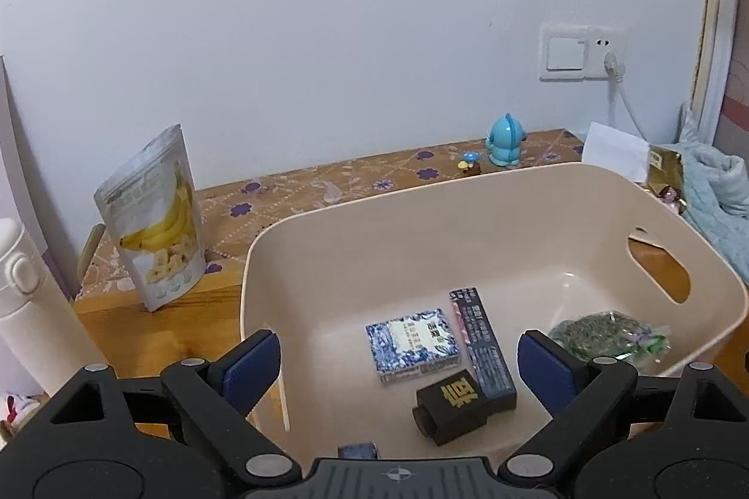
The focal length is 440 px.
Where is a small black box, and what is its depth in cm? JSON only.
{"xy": [455, 407], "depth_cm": 27.2}
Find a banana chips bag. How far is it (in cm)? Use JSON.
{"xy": [155, 217], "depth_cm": 37.6}
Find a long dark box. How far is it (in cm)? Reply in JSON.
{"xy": [482, 341], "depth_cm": 32.7}
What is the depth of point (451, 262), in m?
0.373
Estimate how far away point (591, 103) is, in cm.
69.5
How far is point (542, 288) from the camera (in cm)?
39.7
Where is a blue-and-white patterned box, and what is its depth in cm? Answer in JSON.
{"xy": [411, 353], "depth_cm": 32.4}
